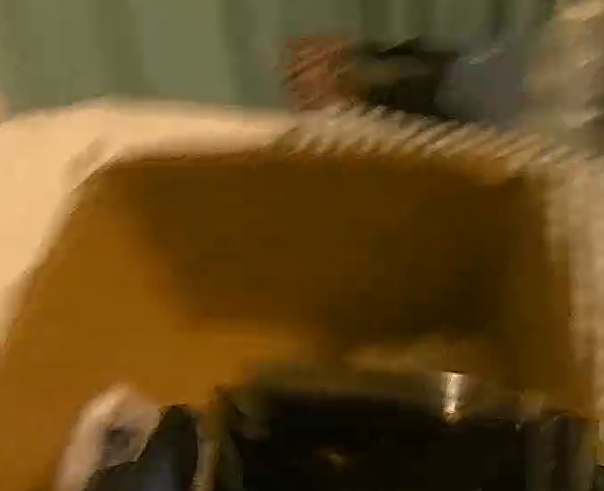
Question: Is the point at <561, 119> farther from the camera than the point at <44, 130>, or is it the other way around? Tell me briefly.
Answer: The point at <561, 119>, I'd say.

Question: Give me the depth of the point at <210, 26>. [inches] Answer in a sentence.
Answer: It's 37.9 inches away.

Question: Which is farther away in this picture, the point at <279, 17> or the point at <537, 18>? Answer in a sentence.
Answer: That would be the point at <537, 18>.

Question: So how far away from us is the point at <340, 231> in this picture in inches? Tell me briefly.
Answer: 12.1 inches from the camera.

